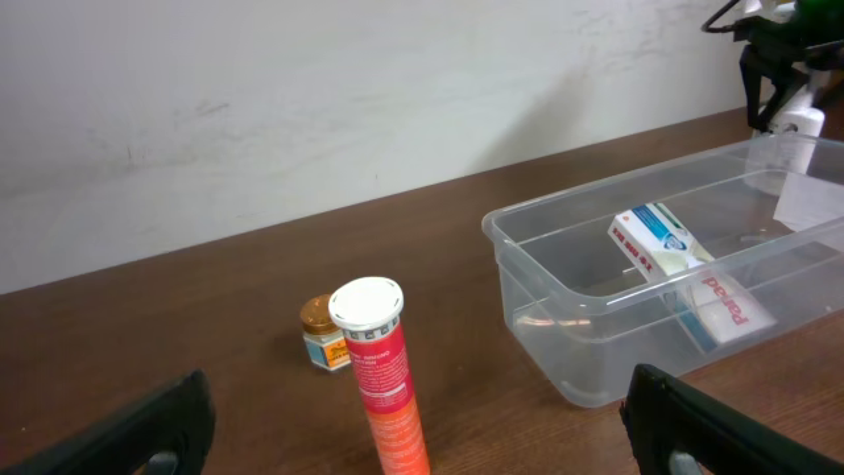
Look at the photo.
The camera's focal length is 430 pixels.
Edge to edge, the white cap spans 0.033 m.
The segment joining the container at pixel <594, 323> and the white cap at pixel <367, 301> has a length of 0.138 m.
